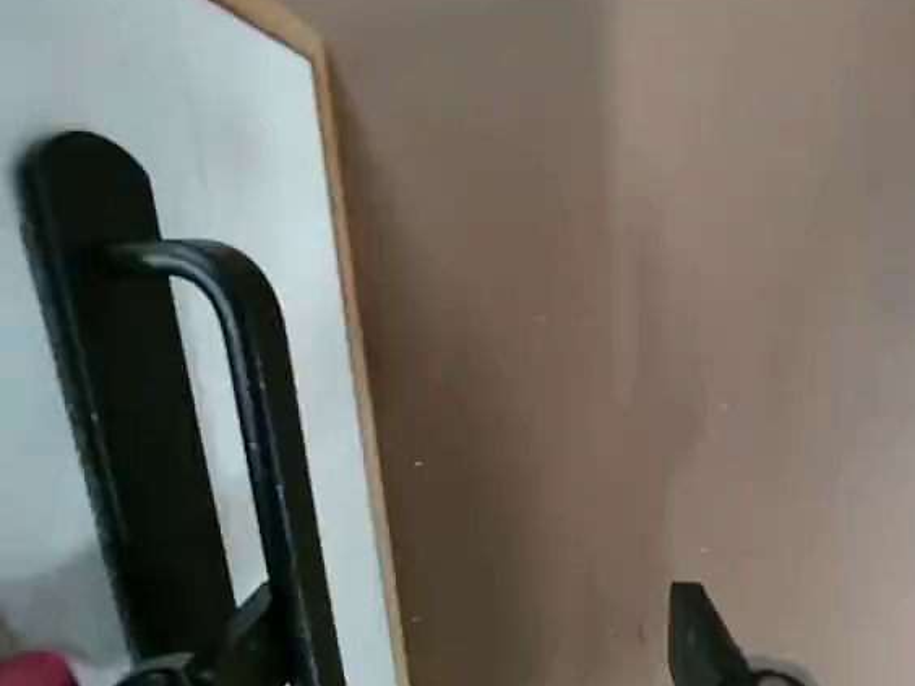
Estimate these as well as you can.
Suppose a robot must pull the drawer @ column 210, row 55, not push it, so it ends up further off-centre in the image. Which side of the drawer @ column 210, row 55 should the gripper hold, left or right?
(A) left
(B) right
(A)
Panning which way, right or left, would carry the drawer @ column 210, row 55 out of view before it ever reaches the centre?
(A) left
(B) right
(B)
